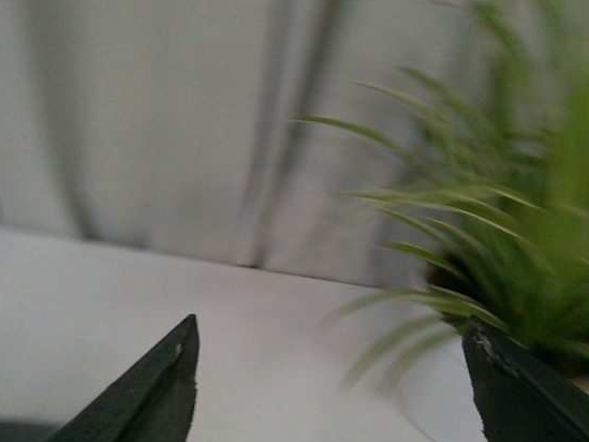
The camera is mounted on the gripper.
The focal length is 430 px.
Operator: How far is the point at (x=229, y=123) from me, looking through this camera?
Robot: 15.9 inches.
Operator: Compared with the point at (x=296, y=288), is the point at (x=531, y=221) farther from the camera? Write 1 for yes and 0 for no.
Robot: 0
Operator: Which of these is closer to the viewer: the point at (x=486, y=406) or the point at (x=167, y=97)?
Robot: The point at (x=486, y=406).
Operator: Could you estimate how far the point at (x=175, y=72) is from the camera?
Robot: 14.9 inches.
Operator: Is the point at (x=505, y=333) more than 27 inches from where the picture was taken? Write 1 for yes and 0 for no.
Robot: 0
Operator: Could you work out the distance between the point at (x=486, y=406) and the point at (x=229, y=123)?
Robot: 14.0 inches.
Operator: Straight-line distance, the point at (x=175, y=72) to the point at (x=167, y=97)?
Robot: 1.0 inches.
